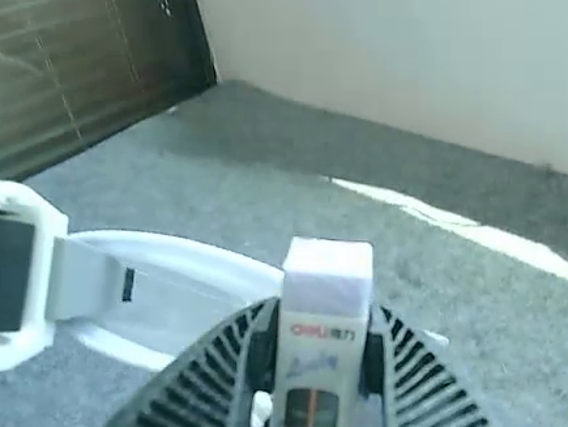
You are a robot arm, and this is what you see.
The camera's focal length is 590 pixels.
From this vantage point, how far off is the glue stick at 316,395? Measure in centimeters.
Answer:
Seen from the camera, the glue stick at 316,395 lies at a depth of 12.0 cm.
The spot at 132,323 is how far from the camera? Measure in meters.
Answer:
Along the camera's viewing axis, the spot at 132,323 is 0.217 m out.
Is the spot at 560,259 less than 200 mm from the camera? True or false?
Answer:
false
